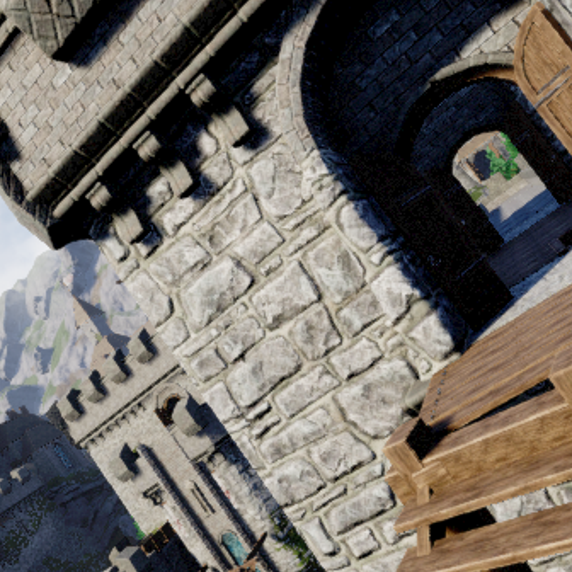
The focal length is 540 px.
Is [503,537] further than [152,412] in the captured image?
No

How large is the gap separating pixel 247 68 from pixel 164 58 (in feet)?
3.21

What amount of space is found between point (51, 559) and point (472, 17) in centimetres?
7892

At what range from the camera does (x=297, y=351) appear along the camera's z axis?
7014 mm

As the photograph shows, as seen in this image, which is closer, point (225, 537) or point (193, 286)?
point (193, 286)

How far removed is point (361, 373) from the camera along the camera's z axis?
675 cm

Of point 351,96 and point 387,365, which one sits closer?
point 387,365

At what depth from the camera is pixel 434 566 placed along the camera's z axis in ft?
11.3

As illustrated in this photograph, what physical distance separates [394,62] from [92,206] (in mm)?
4551

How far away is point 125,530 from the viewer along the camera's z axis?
7203 centimetres

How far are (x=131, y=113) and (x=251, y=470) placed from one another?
32.8 meters

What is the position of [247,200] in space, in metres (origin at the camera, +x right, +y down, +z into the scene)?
(-0.47, -1.09, 6.90)

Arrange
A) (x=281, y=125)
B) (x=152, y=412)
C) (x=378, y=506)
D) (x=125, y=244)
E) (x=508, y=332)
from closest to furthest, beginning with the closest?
(x=508, y=332) < (x=281, y=125) < (x=378, y=506) < (x=125, y=244) < (x=152, y=412)

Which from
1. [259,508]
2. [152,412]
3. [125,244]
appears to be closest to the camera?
[125,244]

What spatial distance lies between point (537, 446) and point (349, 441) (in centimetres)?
369

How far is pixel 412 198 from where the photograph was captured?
6900 millimetres

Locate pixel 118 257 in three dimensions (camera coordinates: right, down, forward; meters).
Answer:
(-2.36, -0.40, 7.77)

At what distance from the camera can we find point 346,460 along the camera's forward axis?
703 cm

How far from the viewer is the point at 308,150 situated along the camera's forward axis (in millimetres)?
6439

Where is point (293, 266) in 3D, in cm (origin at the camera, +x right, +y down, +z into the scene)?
(11, -25, 683)

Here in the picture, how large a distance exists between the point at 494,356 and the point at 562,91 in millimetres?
3218

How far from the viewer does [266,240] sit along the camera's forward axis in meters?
6.90

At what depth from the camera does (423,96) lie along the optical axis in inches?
271
